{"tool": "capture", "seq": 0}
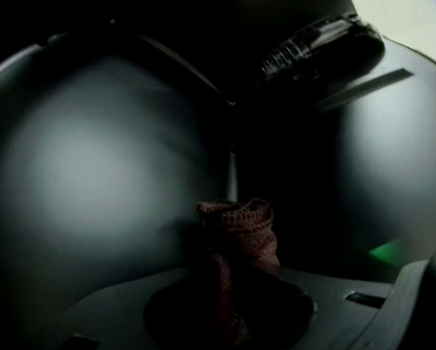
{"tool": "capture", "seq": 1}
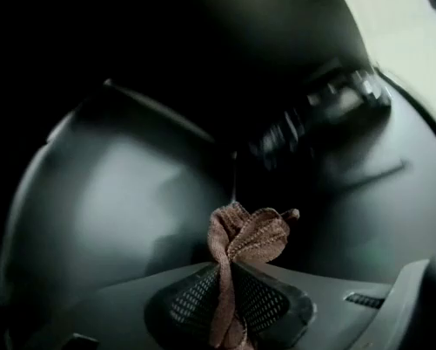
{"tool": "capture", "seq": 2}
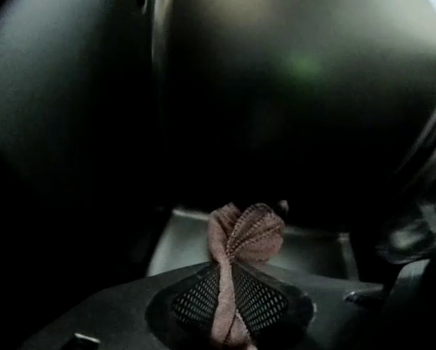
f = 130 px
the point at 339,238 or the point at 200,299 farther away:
the point at 339,238
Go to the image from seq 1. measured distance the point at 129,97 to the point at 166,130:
8.9 centimetres
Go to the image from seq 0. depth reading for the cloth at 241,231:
8.9 centimetres
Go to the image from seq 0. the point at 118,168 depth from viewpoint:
9.7 centimetres
